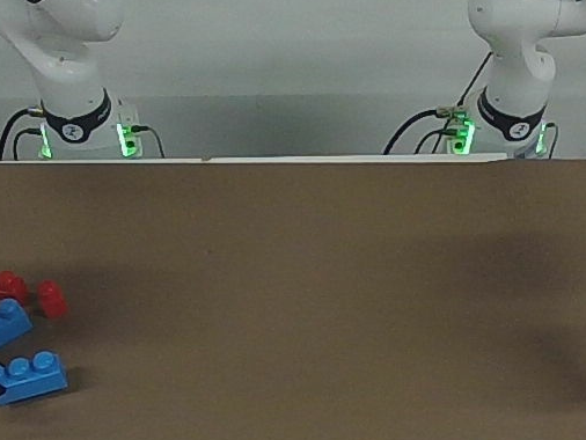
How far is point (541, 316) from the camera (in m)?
1.06
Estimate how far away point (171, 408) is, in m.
0.96
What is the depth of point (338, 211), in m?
1.18
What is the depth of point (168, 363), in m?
1.01
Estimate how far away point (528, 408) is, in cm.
97.5
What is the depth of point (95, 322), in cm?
104.4
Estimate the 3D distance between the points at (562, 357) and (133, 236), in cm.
68.0
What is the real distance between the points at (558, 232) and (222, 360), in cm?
58.1
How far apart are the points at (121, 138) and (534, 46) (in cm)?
75.8
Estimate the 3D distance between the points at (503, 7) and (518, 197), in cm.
30.2
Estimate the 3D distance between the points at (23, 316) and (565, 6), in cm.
95.0
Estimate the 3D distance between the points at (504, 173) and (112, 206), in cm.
67.1
